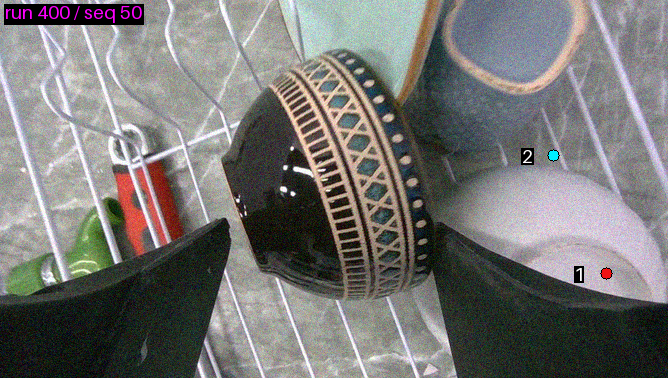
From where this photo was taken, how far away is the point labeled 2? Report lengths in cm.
21.6cm or so.
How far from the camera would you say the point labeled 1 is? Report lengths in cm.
12.7cm from the camera.
